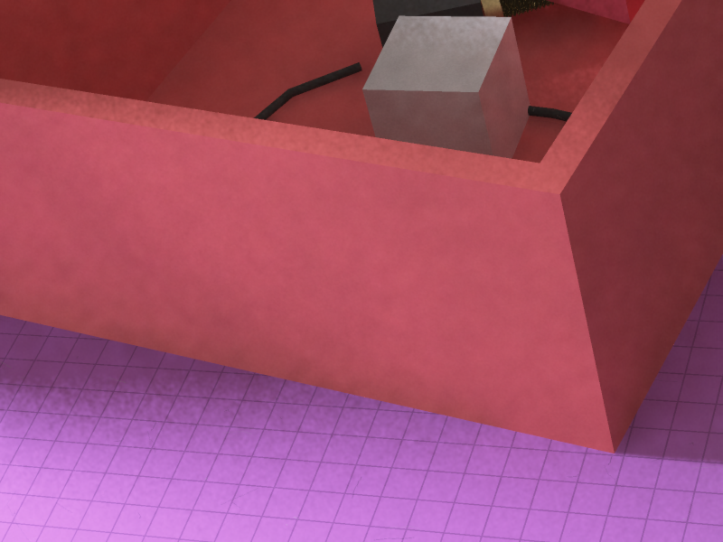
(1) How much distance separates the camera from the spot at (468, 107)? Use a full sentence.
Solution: The distance from the camera to the spot at (468, 107) is 83 cm.
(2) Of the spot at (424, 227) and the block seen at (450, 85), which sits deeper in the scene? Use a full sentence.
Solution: In this photo, of the spot at (424, 227) and the block seen at (450, 85), the more distant one is the block seen at (450, 85).
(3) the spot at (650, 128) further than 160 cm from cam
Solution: No
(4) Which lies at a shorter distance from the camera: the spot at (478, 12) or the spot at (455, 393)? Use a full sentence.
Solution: Weighing the spot at (478, 12) against the spot at (455, 393) for camera distance, the nearer is the spot at (455, 393).
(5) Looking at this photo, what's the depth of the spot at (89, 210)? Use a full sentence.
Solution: The distance between the camera and the spot at (89, 210) comes out to 79 cm.
